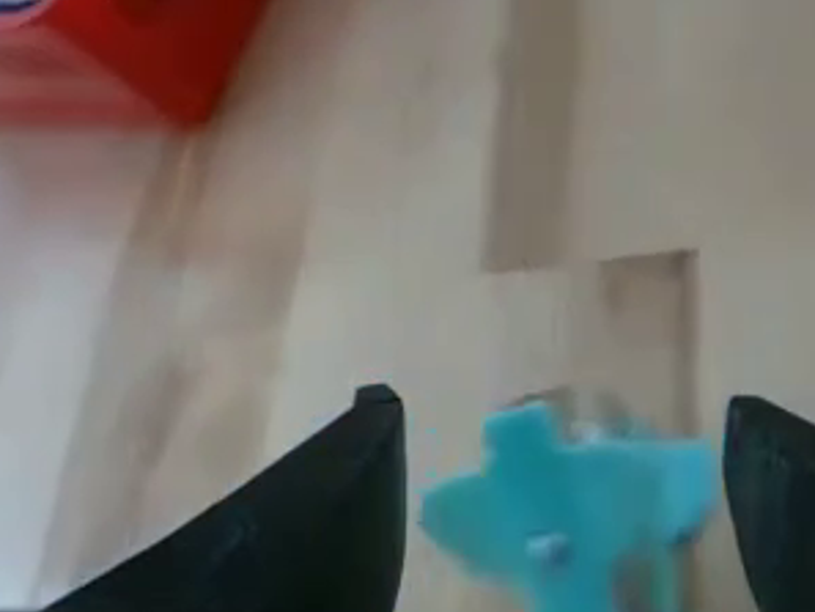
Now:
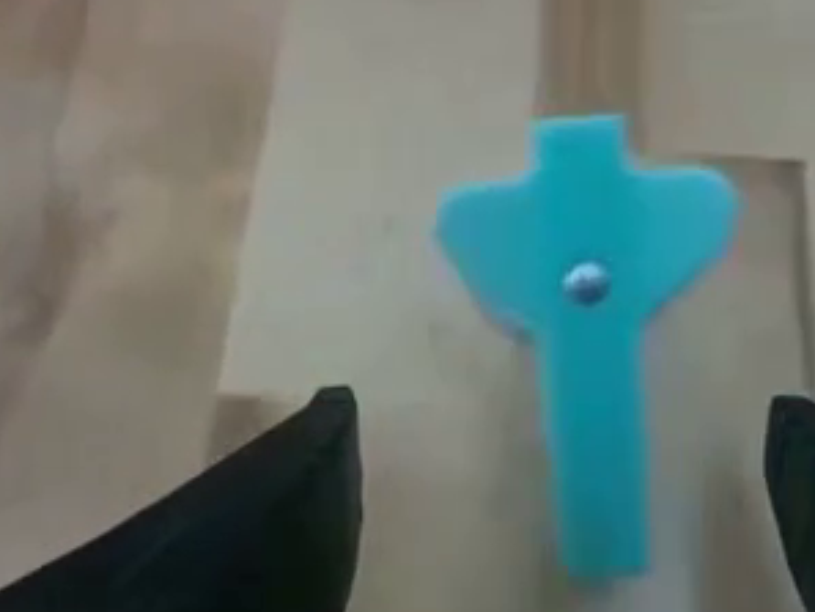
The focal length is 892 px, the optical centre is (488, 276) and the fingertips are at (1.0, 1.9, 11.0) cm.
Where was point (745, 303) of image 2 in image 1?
[635, 380]
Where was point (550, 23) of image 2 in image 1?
[497, 172]
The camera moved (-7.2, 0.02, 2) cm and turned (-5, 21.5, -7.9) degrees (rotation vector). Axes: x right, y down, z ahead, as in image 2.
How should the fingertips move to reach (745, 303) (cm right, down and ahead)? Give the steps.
Same point in image 1: (635, 380)
Lens distortion: small
With the camera's turn undone = (635, 380) rotated by (5, -21.5, 7.9) degrees = (287, 298)
Shift in x = 287 − 745 = -458 px
Pixels from centre = 287 − 488 = -201 px
Depth = (focal length × move right − pixels from centre × move ahead) / shift = (892 × (-7.2) − (-201) × 2) / (-458) = (-6422.4 − (-402)) / (-458) = -6020.4 / (-458) = 13.1 cm
Right of the camera = (x − centre x) × depth / focal length = (745 − 488) × 13.1 / 892 = 3.8 cm
Down from the camera = (y − centre y) × depth / focal length = (303 − 276) × 13.1 / 892 = 0.4 cm
Offset = (right, down, depth) − fingertips = (3.8, 0.4, 13.1) − (1.0, 1.9, 11.0) = (2.8, -1.5, 2.1) cm
Is that point where the fingertips would close? no
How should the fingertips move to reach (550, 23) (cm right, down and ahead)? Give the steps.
Same point in image 1: (497, 172)
Lens distortion: small
With the camera's turn undone = (497, 172) rotated by (5, -21.5, 7.9) degrees = (167, 59)
Shift in x = 167 − 550 = -383 px
Pixels from centre = 167 − 488 = -321 px
Depth = (focal length × move right − pixels from centre × move ahead) / shift = (892 × (-7.2) − (-321) × 2) / (-383) = (-6422.4 − (-642)) / (-383) = -5780.4 / (-383) = 15.1 cm
Right of the camera = (x − centre x) × depth / focal length = (550 − 488) × 15.1 / 892 = 1.0 cm
Down from the camera = (y − centre y) × depth / focal length = (23 − 276) × 15.1 / 892 = -4.3 cm
Offset = (right, down, depth) − fingertips = (1.0, -4.3, 15.1) − (1.0, 1.9, 11.0) = (0.0, -6.2, 4.1) cm
Is that point where the fingertips would close? no
